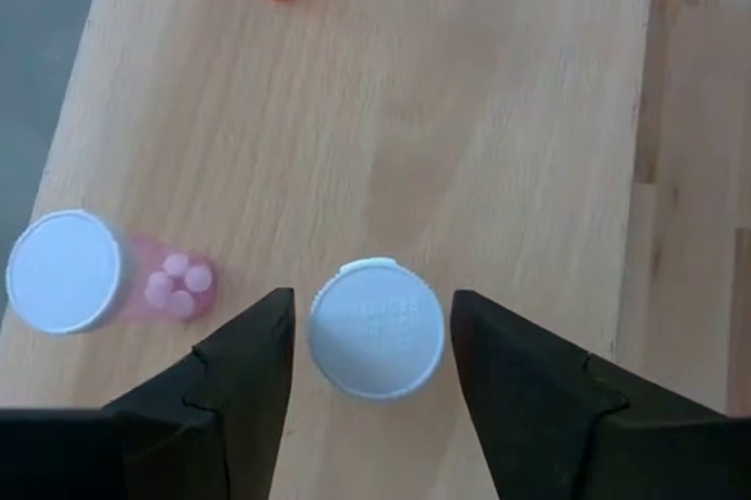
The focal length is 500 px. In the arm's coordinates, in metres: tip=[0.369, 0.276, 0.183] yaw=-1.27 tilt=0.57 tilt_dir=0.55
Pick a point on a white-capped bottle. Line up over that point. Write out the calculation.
White-capped bottle: at (377, 328)
Going straight down, the gripper lands at: (383, 313)
Gap right in the image ≈ 0.000 m
Gap up in the image ≈ -0.003 m
Image right, in the arm's axes = (cos(yaw), sin(yaw)) = (cos(-1.27), sin(-1.27)) = (0.296, -0.955)
Image up, in the arm's axes = (-sin(yaw), cos(yaw)) = (0.955, 0.296)
Move = gap right × image right + gap up × image up = 0.000 × (0.296, -0.955) + (-0.003) × (0.955, 0.296) = (-0.003, -0.001) m
Target = tip + move = (0.369, 0.276) + (-0.003, -0.001) = (0.366, 0.275) m
Distance to move = √((-0.003)² + (-0.001)²) = 0.003 m
Lined up before moving (within 0.02 m)? 0.003 < 0.02, so yes
